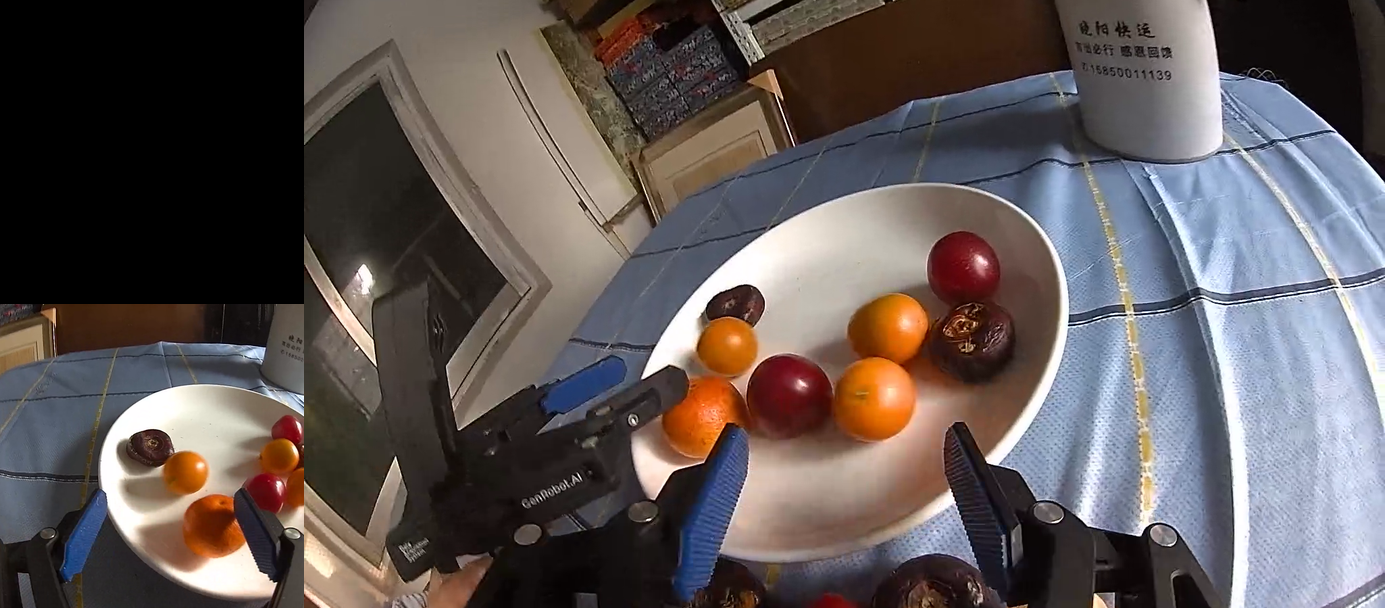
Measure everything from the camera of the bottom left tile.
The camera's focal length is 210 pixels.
Query: I need to know which is nearer the camera, the smaller orange at pixel x=186, y=471 or the white plate at pixel x=207, y=404.
A. the white plate B. the smaller orange
Result: B. the smaller orange
Query: Give me the depth of the white thermos jug at pixel x=302, y=330.
A. 12 inches B. 6 inches
Result: A. 12 inches
Query: Is the breadth of the smaller orange at pixel x=186, y=471 smaller than 3 inches?
A. Yes B. No
Result: A. Yes
Query: What's the distance from my viewpoint to the large orange at pixel x=210, y=526?
A. 3 inches B. 5 inches C. 2 inches
Result: B. 5 inches
